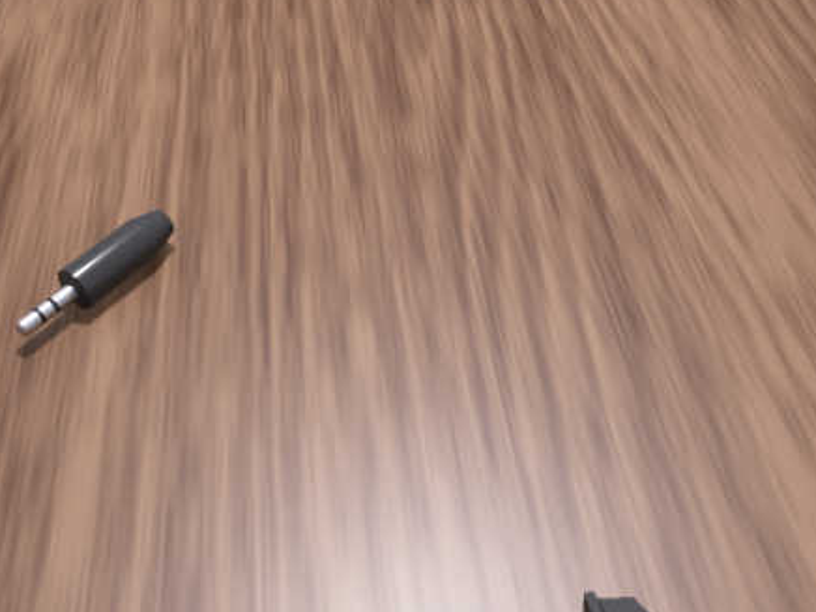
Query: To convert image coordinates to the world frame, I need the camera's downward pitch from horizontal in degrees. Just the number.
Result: 46
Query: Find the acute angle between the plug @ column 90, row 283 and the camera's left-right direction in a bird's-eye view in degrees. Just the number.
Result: 55
